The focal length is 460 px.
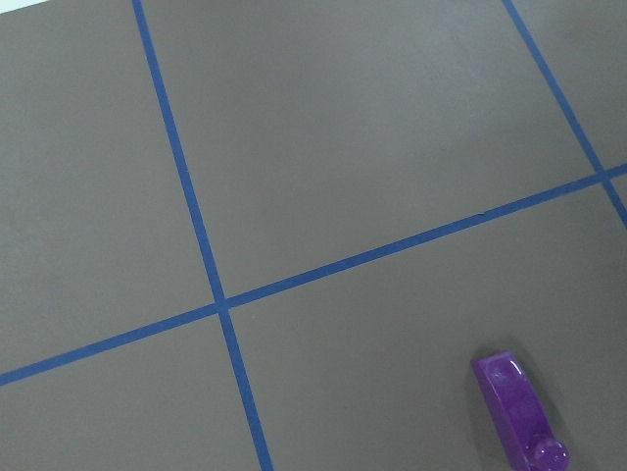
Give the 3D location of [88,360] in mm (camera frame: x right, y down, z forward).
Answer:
(-204, 111, 412)

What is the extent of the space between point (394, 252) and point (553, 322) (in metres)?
0.160

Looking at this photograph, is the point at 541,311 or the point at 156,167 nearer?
the point at 541,311

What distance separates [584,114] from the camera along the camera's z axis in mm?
482

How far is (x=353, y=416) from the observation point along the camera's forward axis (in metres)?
0.401

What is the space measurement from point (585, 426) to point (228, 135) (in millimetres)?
433

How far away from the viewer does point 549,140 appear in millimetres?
473

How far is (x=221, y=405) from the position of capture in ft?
1.321

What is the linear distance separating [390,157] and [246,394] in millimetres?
269

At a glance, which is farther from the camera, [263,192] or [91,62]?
[91,62]

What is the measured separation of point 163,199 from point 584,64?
1.557ft

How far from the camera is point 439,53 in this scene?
0.501 metres

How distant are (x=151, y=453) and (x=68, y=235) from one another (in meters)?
0.218

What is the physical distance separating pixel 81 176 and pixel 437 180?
14.13 inches

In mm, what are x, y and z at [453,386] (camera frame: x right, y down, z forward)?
(125, 133, 410)

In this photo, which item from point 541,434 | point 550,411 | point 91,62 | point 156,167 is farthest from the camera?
point 91,62

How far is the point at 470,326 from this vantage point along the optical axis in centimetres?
42.3

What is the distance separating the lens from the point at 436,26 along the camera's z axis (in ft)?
1.672

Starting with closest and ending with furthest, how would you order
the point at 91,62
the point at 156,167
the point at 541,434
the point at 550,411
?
the point at 541,434, the point at 550,411, the point at 156,167, the point at 91,62

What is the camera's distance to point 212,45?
50.2 centimetres

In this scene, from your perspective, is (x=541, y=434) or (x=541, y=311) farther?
(x=541, y=311)

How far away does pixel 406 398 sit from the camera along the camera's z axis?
406mm

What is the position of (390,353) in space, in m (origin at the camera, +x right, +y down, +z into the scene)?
(0.070, 0.105, 0.416)
